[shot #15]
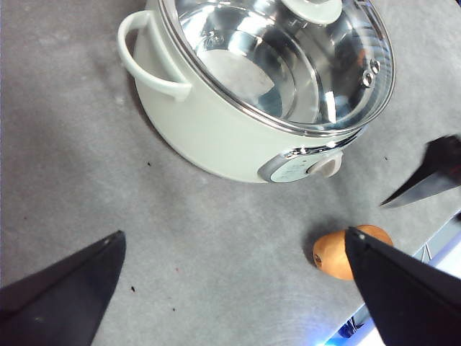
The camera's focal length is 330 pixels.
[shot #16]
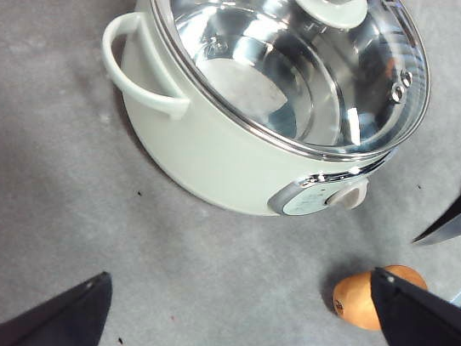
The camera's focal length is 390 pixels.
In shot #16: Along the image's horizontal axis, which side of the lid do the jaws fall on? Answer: left
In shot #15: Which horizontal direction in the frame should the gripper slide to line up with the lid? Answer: right
